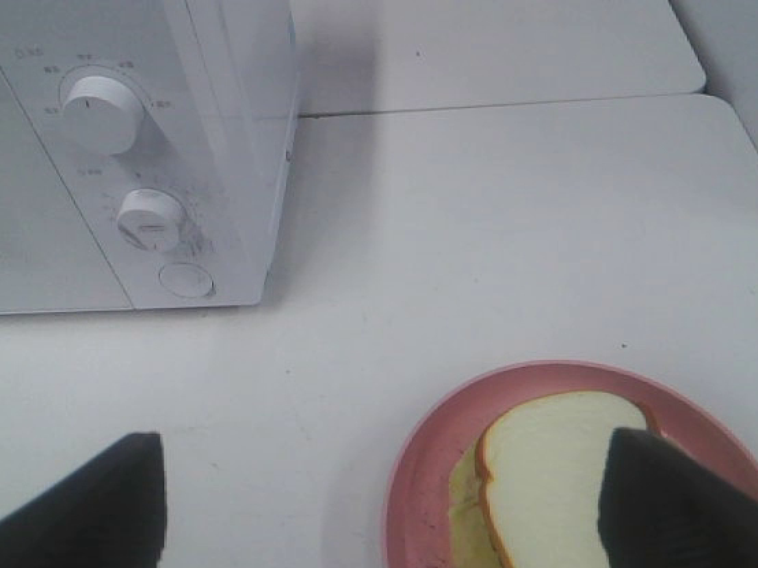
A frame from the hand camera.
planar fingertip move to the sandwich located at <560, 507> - 0.092m right; 0.145m down
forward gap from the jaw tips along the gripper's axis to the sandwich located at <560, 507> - 0.180m
